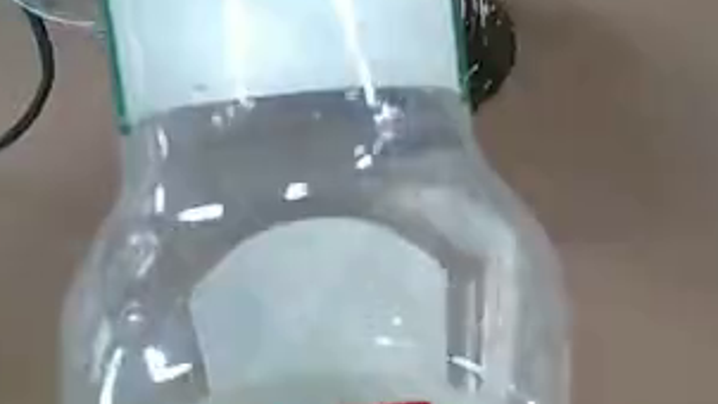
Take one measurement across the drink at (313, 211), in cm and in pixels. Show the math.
Physical size ≈ 5.1 cm
Edges: (110, 211), (531, 211)
Size in pixels = 531 - 110 = 421 px
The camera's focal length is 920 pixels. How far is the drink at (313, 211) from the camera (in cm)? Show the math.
Depth = focal length · physical size / size in pixels = 920 · 5.1 / 421 = 11.1 cm
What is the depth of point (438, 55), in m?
0.113
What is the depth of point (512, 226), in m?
0.113
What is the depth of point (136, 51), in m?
0.107
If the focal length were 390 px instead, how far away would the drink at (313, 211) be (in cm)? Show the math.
Depth = focal length · physical size / size in pixels = 390 · 5.1 / 421 = 4.7 cm
